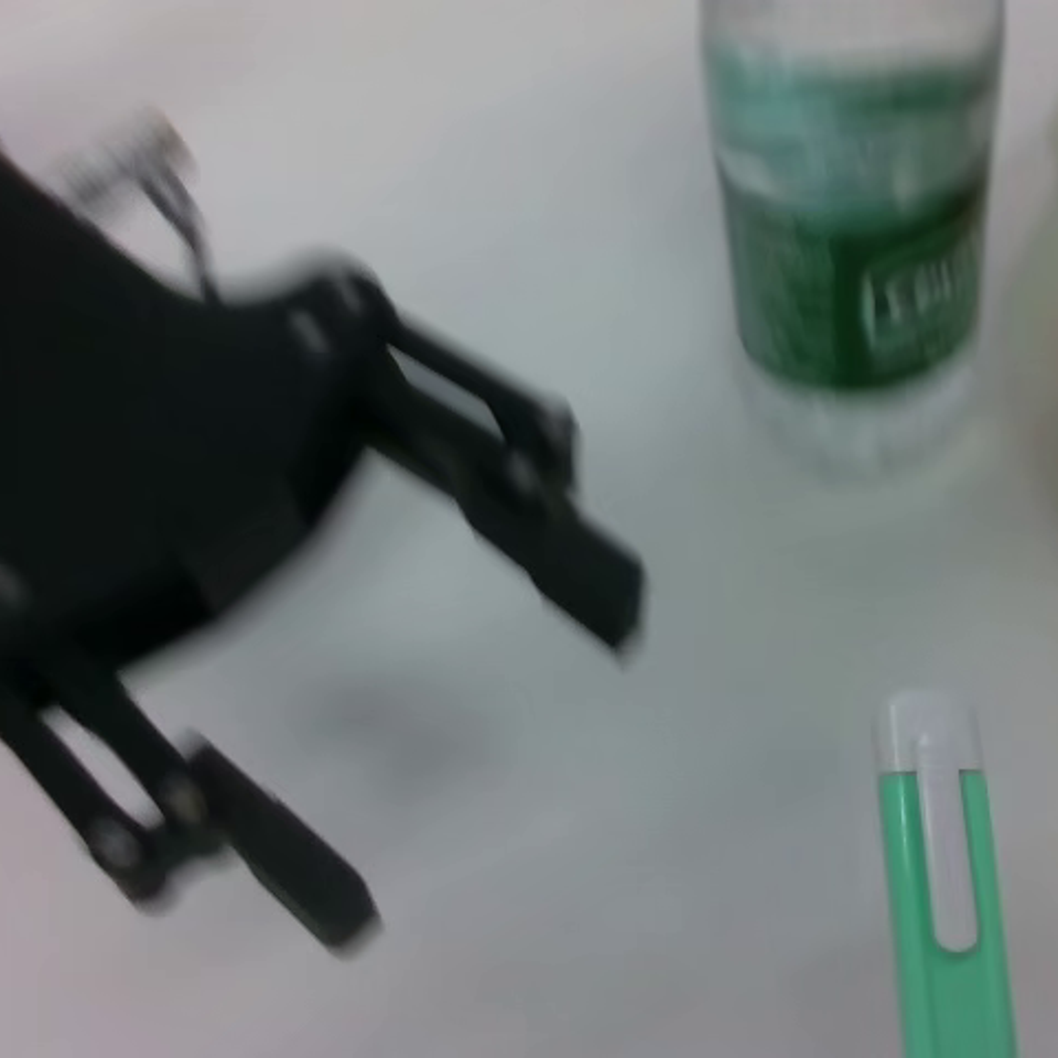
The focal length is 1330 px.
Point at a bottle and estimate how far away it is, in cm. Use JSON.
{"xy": [851, 104], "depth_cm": 24.9}
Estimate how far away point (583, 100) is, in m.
0.43
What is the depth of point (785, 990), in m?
0.26
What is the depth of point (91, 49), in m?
0.48
